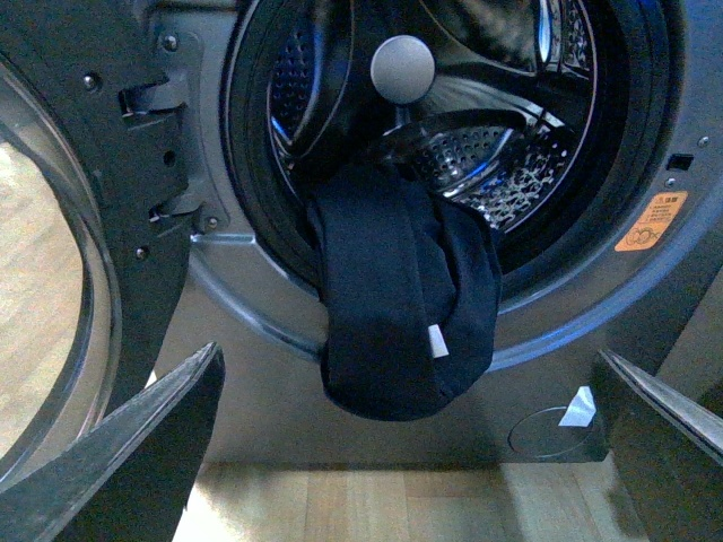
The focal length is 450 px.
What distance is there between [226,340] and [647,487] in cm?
43.5

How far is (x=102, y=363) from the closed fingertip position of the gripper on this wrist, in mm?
242

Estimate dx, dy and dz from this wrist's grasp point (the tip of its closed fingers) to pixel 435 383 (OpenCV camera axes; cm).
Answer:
(5.9, 8.0, 31.6)

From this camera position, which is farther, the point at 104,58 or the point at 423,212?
the point at 423,212

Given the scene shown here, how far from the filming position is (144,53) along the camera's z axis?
0.282m

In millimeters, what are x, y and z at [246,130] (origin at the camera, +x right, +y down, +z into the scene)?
(-91, -116, 356)

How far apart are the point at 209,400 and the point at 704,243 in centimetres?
48.1

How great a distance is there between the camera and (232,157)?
0.366 meters

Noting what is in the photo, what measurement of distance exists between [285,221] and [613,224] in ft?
0.996

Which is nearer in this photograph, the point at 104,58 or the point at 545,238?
the point at 104,58

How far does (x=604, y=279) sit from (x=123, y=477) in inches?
18.66

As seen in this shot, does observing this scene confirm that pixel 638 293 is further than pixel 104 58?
Yes

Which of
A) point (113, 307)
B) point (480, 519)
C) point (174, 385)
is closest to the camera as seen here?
point (174, 385)

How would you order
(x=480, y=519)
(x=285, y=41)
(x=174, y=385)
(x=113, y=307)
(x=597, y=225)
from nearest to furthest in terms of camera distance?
(x=174, y=385)
(x=113, y=307)
(x=285, y=41)
(x=597, y=225)
(x=480, y=519)

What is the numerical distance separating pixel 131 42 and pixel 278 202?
16.8 cm

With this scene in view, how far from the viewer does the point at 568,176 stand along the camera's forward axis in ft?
1.511

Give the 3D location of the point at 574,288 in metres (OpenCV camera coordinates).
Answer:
(0.216, 0.011, 0.456)

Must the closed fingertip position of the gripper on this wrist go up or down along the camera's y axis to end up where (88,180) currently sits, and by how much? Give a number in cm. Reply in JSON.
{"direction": "up", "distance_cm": 7.5}

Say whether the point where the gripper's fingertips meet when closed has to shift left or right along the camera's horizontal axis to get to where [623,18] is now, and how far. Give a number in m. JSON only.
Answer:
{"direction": "right", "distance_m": 0.181}

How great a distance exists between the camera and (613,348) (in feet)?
1.621

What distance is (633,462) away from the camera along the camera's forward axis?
86 millimetres

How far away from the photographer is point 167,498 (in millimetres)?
79

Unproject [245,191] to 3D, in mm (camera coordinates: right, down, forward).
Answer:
(-99, -74, 386)

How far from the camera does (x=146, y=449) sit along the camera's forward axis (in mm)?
70

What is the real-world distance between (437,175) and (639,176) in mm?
465

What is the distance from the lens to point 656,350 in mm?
500

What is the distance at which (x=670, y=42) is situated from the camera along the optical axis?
32.9cm
